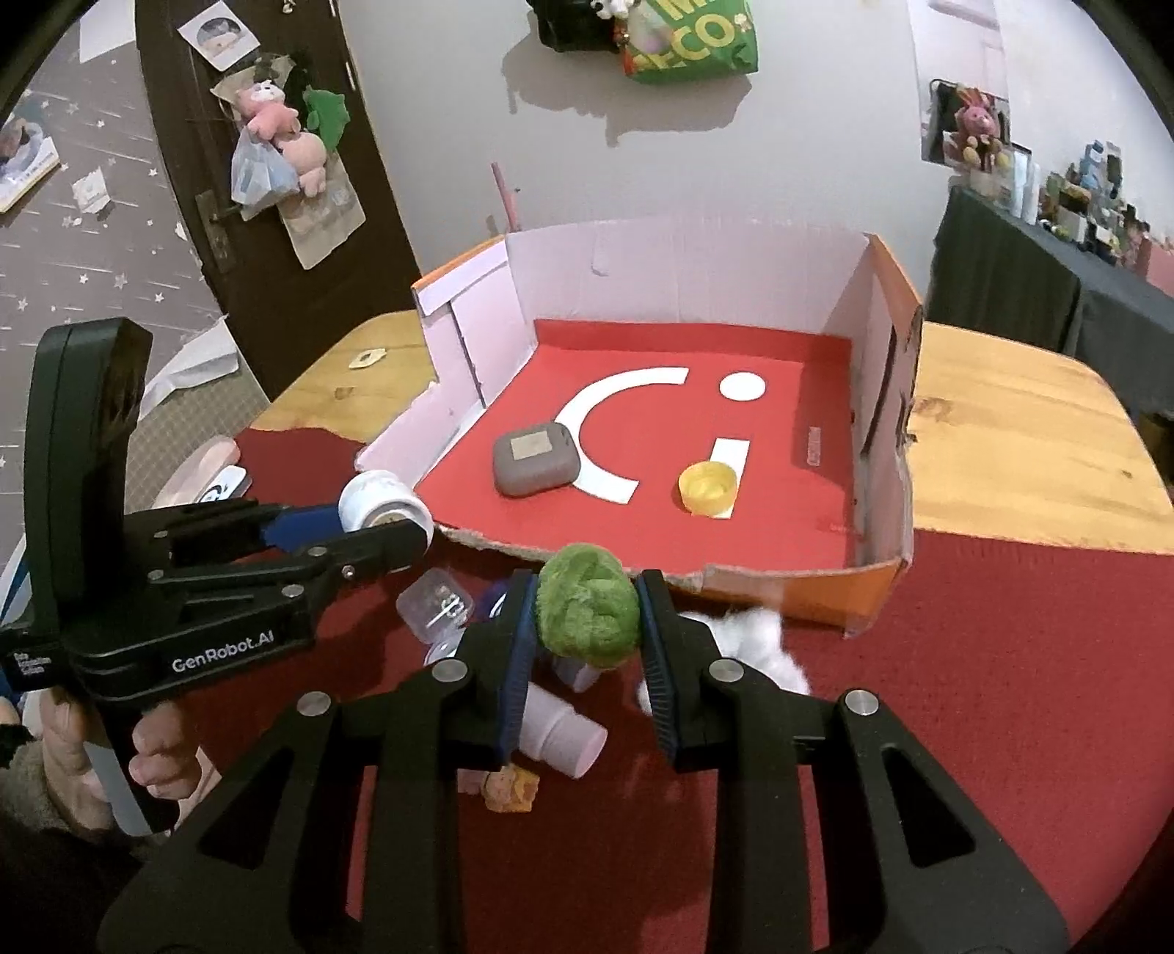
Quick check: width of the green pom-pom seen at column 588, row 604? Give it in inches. 1.0 in
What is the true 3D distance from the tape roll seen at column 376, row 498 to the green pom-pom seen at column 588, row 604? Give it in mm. 101 mm
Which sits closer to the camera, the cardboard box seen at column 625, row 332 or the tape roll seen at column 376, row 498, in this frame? the tape roll
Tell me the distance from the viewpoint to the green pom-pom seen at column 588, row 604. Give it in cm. 10.3 cm
